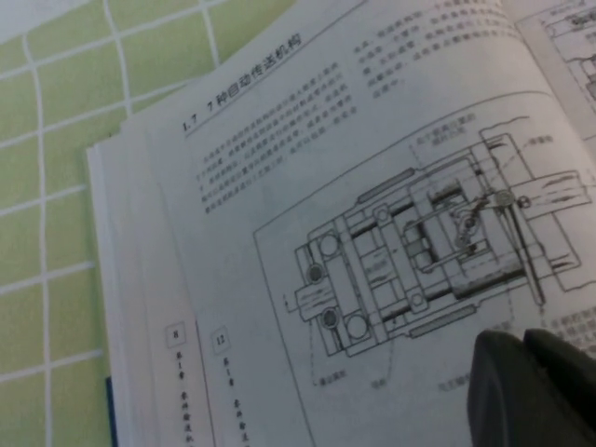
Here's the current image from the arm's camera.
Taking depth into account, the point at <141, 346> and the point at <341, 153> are one hundred twelve millimetres apart.
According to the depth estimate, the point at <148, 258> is two hundred forty-four millimetres from the camera.
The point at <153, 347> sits two hundred twenty-seven millimetres from the camera.
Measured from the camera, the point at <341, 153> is two hundred fifteen millimetres away.
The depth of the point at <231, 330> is two hundred eighteen millimetres.
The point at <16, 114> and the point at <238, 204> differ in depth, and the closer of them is the point at <238, 204>.
